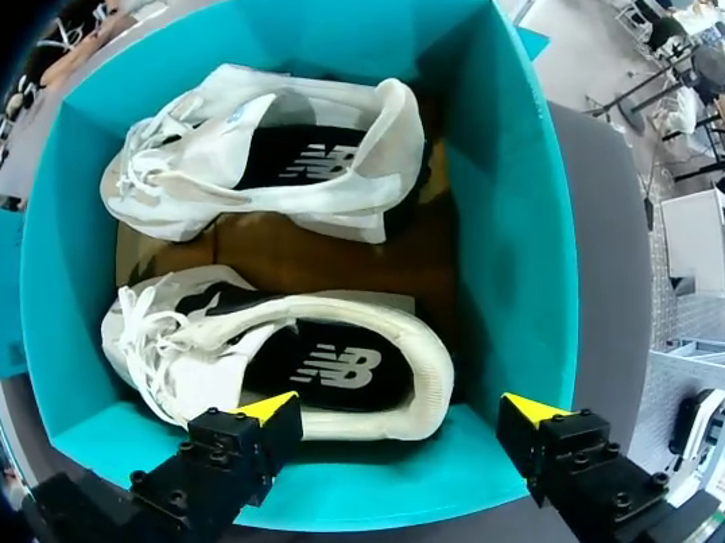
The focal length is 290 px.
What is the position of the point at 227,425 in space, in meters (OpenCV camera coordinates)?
(-0.045, 0.047, 0.073)

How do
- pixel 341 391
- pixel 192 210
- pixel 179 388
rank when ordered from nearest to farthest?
pixel 179 388
pixel 192 210
pixel 341 391

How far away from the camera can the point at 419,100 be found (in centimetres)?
23.5

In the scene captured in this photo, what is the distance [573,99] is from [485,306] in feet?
5.789

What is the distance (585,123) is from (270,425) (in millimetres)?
439

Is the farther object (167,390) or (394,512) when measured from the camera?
(167,390)

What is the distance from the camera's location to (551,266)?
0.105 m

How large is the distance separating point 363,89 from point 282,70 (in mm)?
102

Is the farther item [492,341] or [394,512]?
[492,341]

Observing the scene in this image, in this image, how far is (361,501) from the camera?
101 millimetres

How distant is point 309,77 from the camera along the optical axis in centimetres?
20.1

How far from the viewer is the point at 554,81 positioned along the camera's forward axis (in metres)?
1.074

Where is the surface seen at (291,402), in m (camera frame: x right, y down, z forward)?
(-0.030, 0.053, 0.105)

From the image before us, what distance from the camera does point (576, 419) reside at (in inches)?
2.35

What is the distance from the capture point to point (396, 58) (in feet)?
0.592

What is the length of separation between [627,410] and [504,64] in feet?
1.440

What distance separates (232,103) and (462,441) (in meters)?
0.250

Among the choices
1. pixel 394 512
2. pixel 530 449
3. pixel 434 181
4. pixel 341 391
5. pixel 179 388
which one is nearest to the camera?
pixel 530 449

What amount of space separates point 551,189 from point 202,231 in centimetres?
26.0

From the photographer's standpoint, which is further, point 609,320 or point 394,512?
point 609,320

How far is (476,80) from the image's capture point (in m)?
0.153

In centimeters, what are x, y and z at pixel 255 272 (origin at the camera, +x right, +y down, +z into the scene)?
(-9.0, 0.0, 22.7)

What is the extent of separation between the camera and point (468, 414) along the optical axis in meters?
0.182
